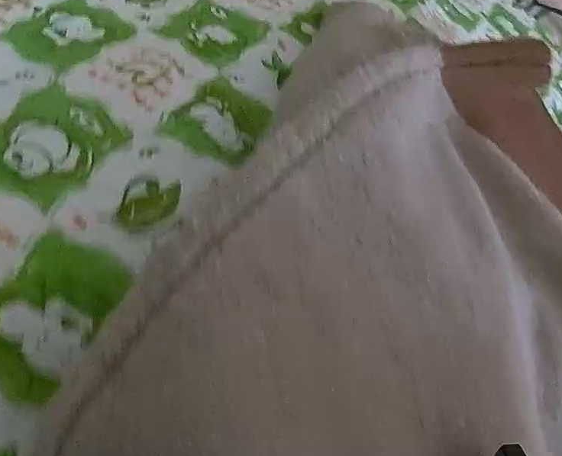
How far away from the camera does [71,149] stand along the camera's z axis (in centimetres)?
13.6

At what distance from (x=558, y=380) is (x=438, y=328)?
0.209 feet

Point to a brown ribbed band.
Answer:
[510,93]

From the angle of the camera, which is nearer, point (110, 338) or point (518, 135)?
point (110, 338)

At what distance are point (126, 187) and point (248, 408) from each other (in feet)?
0.250

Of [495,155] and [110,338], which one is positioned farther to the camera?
[495,155]

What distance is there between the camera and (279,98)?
7.44 inches

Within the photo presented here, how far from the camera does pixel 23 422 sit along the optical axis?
0.297ft

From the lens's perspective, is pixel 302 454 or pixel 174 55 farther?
pixel 174 55

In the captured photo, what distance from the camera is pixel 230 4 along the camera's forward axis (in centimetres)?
21.1

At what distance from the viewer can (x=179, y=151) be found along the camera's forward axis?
6.14 inches

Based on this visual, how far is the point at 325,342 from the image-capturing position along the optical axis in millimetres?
117

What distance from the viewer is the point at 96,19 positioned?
0.561 feet

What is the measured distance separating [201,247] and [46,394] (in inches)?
2.08

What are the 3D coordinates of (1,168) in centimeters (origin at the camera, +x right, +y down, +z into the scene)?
(-8.2, -2.1, 12.1)

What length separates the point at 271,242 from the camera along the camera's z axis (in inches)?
4.99

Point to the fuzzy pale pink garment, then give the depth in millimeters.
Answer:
[373, 306], 126 millimeters

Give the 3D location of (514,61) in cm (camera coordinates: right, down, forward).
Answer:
(11.5, -9.4, 21.7)

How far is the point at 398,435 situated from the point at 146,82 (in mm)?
145
